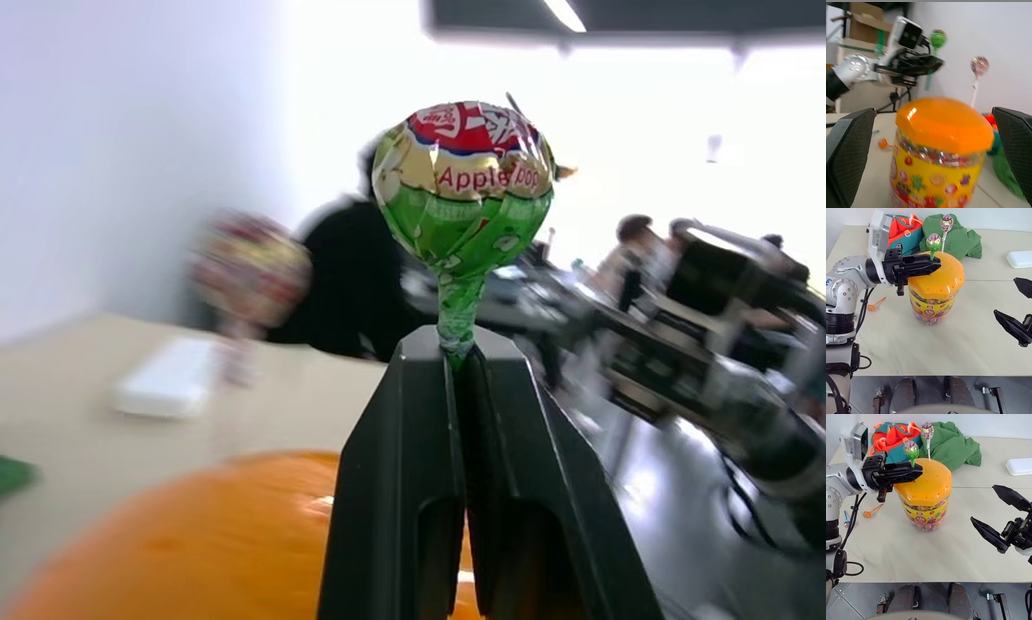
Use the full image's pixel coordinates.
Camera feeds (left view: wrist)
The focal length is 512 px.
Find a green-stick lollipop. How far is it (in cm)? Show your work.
Position in the image: (466, 180)
Opposite edges: (408, 251), (552, 185)
Apparent span = sqrt((552 - 408)^2 + (251 - 185)^2) = 158 px
Physical span: about 2.5 cm
Depth = focal length * physical span / apparent span = 512 * 2.5 / 158 = 8.1 cm
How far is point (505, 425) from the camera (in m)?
0.067
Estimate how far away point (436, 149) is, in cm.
7.7
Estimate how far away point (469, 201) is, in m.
0.073
